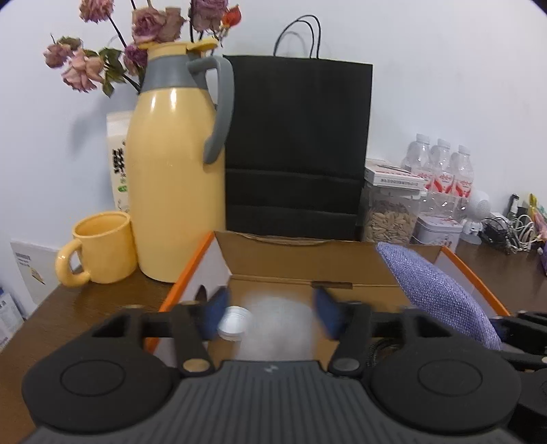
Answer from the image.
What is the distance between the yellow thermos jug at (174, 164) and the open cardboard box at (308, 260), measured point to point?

20.3 cm

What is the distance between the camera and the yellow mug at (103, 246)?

28.7 cm

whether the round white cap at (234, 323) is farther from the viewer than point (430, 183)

No

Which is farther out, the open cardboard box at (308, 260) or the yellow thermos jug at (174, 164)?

The open cardboard box

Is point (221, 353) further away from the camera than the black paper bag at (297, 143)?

No

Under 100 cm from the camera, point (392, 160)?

Yes

